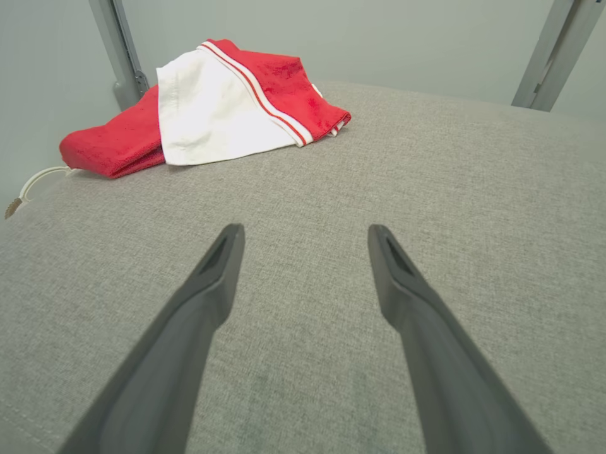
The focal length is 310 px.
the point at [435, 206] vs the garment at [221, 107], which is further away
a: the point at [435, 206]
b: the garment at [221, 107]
b: the garment at [221, 107]
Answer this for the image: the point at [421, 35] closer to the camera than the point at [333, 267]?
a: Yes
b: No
b: No
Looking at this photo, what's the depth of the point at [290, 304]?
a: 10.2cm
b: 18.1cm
b: 18.1cm
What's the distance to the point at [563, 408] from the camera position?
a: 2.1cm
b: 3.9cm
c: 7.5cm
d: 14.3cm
d: 14.3cm
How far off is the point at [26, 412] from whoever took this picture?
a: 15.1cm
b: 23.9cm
a: 15.1cm
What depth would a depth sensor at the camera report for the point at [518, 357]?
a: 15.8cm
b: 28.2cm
a: 15.8cm
